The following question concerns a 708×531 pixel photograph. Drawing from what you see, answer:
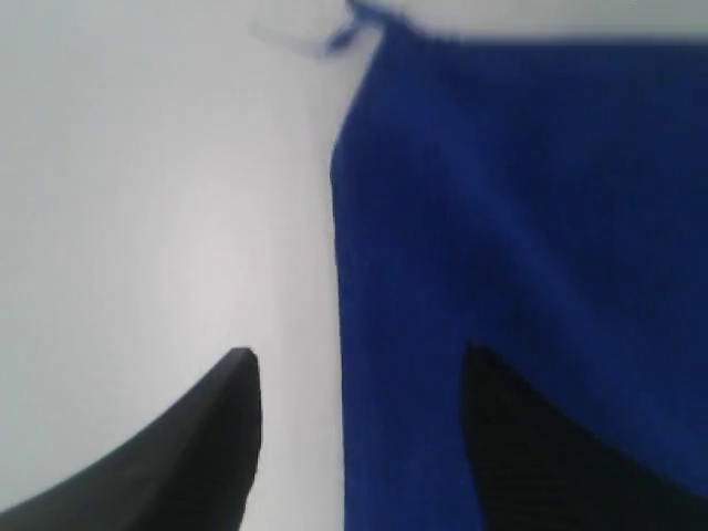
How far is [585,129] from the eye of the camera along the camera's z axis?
17.6 cm

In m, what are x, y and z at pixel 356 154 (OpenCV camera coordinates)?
(0.002, -0.029, 0.184)

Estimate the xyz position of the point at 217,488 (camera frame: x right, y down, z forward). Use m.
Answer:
(-0.022, 0.040, 0.088)

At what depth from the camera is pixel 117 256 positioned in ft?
0.628

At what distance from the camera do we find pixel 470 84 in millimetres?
180

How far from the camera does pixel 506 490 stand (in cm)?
9.0

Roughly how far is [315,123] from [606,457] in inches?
5.49

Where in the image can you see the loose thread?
[349, 29]

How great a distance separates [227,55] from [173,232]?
0.064 meters

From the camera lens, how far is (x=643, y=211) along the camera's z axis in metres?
0.172

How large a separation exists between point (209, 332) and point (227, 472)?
99 mm

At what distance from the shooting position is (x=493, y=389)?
9.5 cm

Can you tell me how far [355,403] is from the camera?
0.183 m

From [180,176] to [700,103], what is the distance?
171 millimetres

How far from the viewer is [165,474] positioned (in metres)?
0.071
